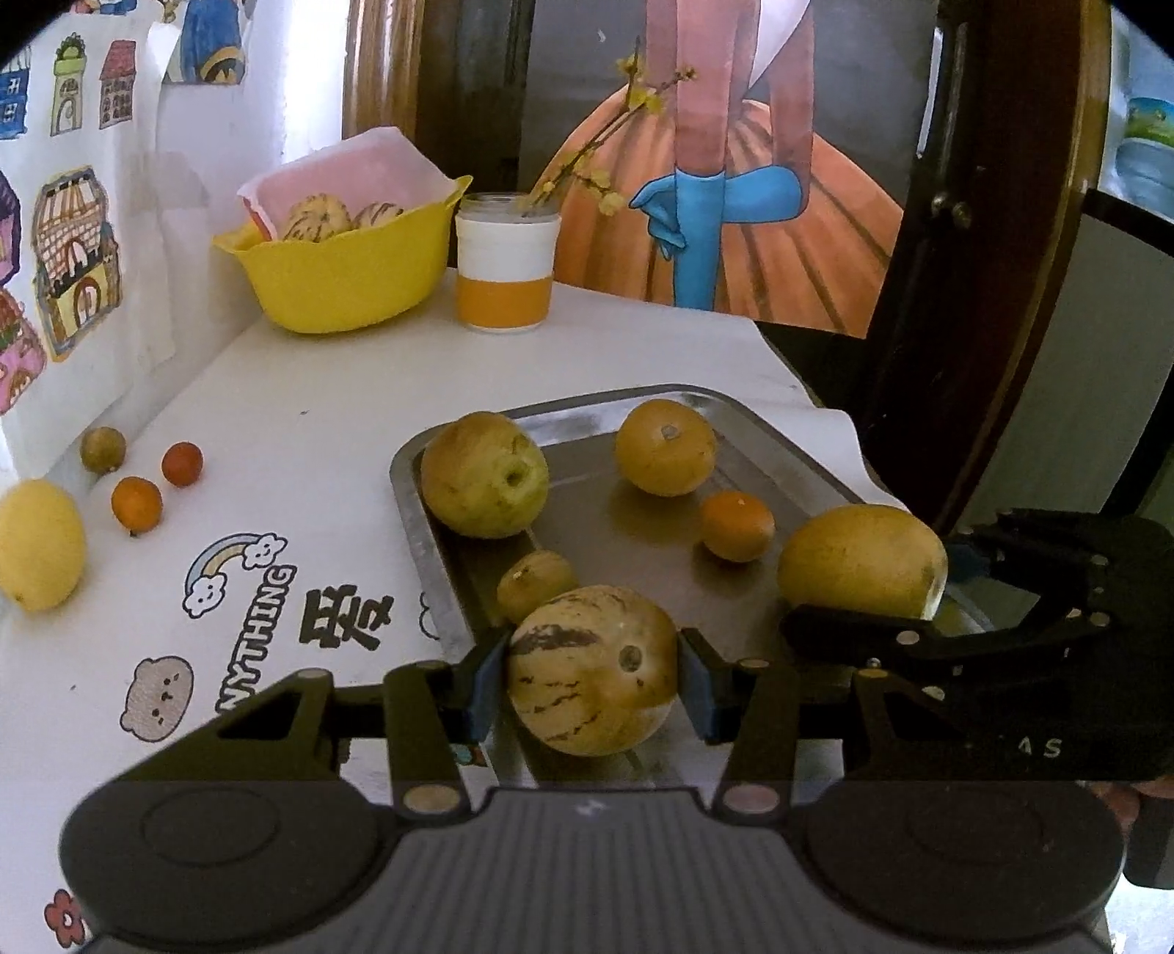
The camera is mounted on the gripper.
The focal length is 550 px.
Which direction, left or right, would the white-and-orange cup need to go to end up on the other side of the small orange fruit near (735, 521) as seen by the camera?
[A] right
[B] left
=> [A] right
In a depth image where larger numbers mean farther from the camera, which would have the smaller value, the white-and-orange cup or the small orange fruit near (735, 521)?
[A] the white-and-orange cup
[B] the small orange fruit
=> [B] the small orange fruit
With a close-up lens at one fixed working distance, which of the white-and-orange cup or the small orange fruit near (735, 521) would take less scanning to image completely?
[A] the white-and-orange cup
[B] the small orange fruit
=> [B] the small orange fruit
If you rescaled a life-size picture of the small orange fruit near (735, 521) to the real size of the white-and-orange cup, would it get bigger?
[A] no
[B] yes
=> [B] yes
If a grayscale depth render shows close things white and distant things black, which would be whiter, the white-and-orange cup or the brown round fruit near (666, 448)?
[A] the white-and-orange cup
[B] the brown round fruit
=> [B] the brown round fruit
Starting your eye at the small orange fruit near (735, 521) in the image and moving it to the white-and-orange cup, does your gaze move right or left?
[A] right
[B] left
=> [B] left
